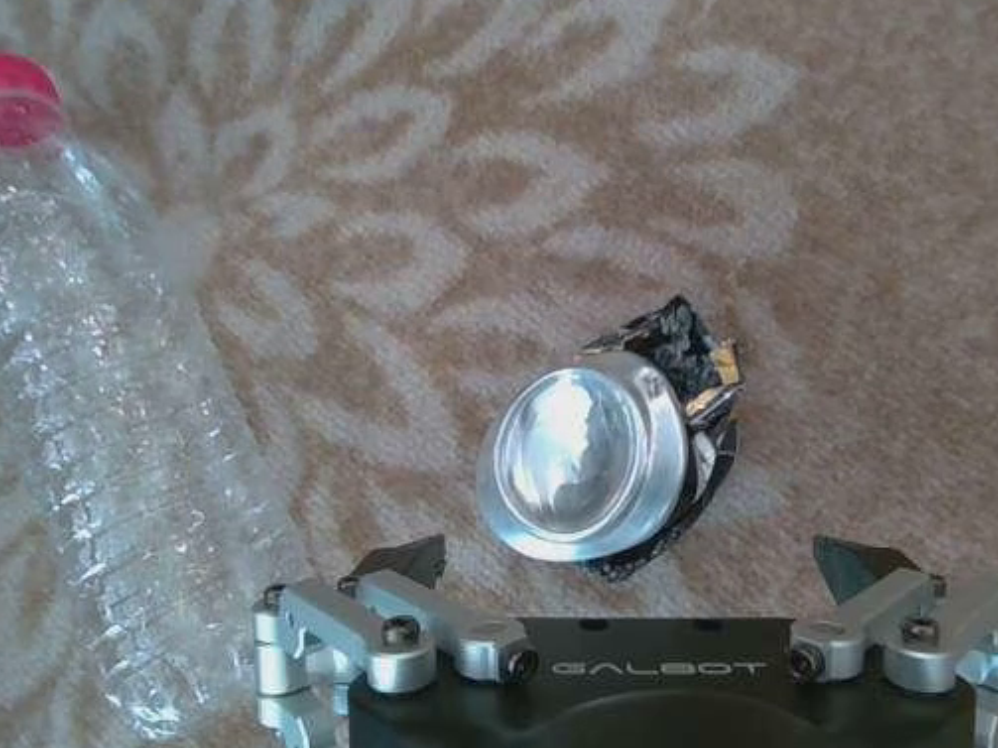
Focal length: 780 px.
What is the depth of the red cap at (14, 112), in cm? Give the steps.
Real span ~ 3.0 cm
Endpoints: (14, 56), (14, 145)
Apparent span = 145 - 56 = 89 px
Depth = focal length * real span / apparent span = 780 * 3.0 / 89 = 26.3 cm
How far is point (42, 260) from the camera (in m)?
0.25
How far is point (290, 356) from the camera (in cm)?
27.0
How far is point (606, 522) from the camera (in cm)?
18.6
